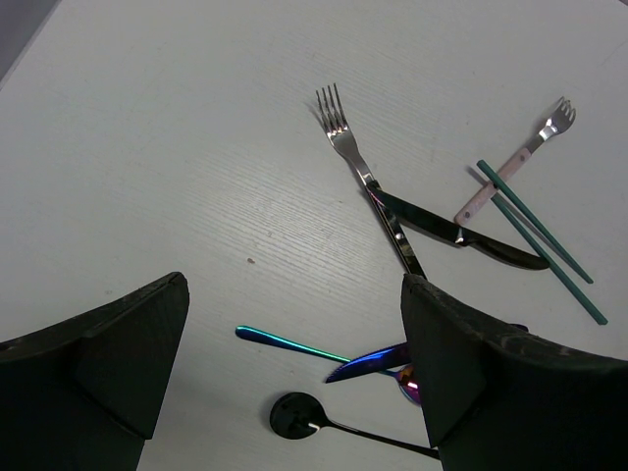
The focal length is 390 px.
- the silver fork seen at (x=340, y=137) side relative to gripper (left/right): right
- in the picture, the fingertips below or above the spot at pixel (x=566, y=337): above
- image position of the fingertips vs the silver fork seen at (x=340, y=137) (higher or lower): lower
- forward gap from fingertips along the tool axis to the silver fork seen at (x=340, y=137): 23.2 cm
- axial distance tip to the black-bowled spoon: 0.7 cm
